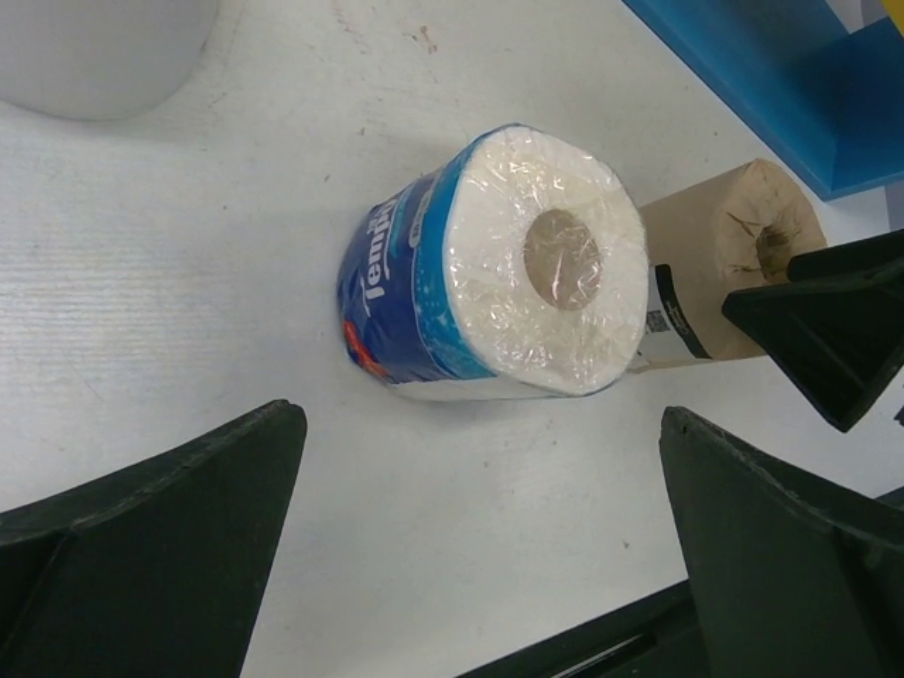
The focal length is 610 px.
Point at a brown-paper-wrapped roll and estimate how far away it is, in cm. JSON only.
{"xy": [729, 229], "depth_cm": 30.8}
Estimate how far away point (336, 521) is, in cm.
29.2
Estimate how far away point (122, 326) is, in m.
0.25
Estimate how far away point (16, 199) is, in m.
0.23
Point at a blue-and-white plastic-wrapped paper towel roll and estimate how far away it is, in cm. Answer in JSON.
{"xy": [492, 290], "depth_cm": 22.0}
